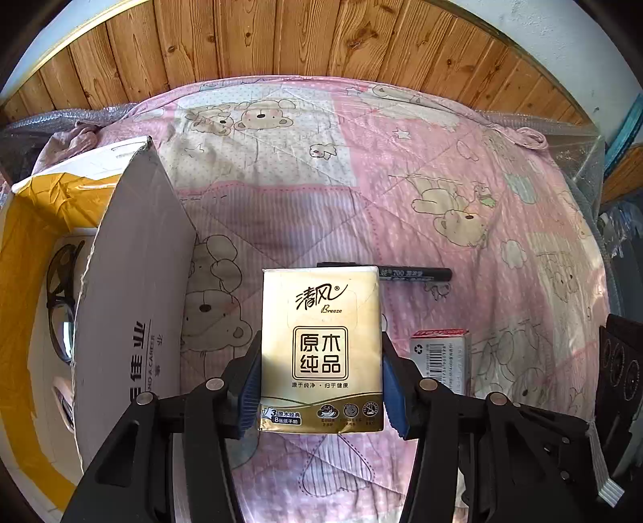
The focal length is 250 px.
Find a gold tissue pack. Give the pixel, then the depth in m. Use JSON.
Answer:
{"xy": [321, 350], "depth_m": 0.098}

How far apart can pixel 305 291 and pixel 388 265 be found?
0.146 m

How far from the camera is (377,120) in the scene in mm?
318

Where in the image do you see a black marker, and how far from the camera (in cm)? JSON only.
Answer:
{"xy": [414, 274], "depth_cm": 22.0}

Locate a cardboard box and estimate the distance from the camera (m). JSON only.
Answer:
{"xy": [132, 282], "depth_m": 0.107}

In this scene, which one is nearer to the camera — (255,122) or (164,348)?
(164,348)

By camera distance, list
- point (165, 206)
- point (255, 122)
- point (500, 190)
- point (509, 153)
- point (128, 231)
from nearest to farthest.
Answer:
point (128, 231)
point (165, 206)
point (255, 122)
point (500, 190)
point (509, 153)

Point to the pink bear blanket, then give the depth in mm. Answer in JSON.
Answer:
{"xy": [402, 181], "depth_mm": 276}

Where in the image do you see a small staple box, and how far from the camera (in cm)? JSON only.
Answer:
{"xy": [440, 360], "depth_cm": 12.5}

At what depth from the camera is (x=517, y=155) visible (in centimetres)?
38.1

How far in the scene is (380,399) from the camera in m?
0.092

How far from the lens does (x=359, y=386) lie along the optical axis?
93 millimetres

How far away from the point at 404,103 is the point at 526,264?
0.340 metres

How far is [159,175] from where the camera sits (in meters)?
0.126

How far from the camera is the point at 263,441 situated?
0.162 m

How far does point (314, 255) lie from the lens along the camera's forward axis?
224 mm

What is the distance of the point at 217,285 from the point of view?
20.2 cm

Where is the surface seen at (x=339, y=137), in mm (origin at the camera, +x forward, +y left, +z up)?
(289, -24, 177)

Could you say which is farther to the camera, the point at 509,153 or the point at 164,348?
the point at 509,153

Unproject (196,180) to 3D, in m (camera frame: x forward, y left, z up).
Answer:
(0.237, 0.139, 0.103)

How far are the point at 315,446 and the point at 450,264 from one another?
222 mm

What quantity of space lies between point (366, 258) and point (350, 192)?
0.259 feet
